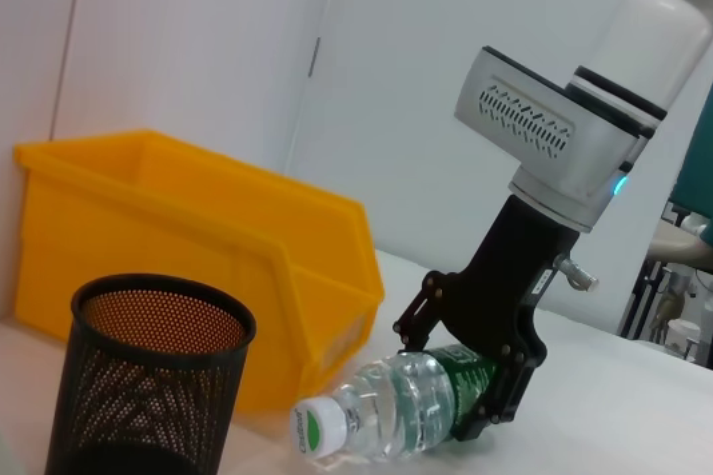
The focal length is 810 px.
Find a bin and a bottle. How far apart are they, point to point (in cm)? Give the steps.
Bin: pixel (210, 238), depth ≈ 46.8 cm
Bottle: pixel (390, 406), depth ≈ 45.1 cm
Difference in the image plane ≈ 13.9 cm
Depth difference = 46.8 − 45.1 = 1.7 cm
Straight-line distance = √(difference in the image plane² + depth difference²) = √(13.9² + 1.7²) = 14.0 cm
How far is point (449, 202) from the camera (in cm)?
86.9
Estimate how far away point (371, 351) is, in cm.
63.7
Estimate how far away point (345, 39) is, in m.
0.865
